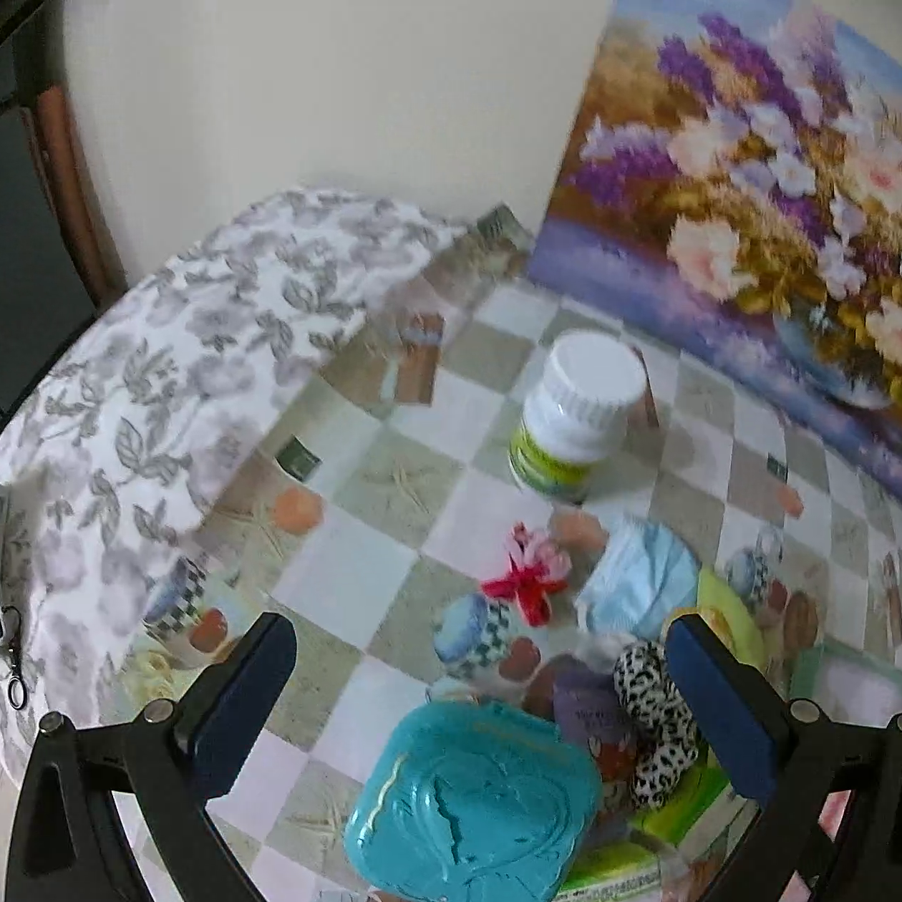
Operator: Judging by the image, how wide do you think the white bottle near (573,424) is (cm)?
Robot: 6 centimeters
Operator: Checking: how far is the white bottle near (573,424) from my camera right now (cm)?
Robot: 21 centimeters
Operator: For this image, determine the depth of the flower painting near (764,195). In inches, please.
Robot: 10 inches
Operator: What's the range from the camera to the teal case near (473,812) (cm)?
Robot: 12 centimeters
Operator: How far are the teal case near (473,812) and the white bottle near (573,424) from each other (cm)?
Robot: 18 centimeters
